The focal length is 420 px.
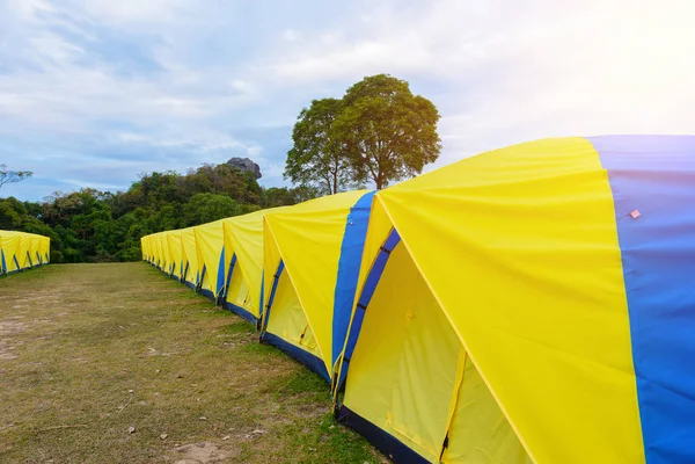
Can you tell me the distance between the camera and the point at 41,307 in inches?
442

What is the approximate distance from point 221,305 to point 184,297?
2993mm

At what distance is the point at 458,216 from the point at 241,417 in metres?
3.14

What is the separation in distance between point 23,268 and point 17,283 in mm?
8815

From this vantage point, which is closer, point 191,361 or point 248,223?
point 191,361

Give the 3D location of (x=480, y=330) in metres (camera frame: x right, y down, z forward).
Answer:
(0.72, 0.53, 2.25)

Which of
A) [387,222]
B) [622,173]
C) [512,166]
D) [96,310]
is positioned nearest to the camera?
[622,173]

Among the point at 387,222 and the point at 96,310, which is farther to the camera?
the point at 96,310

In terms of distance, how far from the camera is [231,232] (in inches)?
362

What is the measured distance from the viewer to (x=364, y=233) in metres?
4.66

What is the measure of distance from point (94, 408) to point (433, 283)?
4187 millimetres

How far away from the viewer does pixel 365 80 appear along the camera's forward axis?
78.1ft

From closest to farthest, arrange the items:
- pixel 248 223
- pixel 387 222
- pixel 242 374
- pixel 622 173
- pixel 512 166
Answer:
pixel 622 173
pixel 512 166
pixel 387 222
pixel 242 374
pixel 248 223

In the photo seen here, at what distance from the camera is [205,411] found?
4445 mm

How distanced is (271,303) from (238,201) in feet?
127

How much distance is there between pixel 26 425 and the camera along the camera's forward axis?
419 cm

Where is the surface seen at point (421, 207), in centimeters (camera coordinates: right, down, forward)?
(52, -17, 292)

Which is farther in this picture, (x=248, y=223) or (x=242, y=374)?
(x=248, y=223)

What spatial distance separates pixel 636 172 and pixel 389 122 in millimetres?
21340

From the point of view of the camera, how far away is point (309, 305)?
498 cm

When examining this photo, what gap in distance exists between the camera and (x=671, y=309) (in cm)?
176

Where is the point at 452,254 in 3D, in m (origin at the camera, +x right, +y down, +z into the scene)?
(0.65, 0.14, 2.57)

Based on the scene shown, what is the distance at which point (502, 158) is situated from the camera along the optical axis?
3.05 m
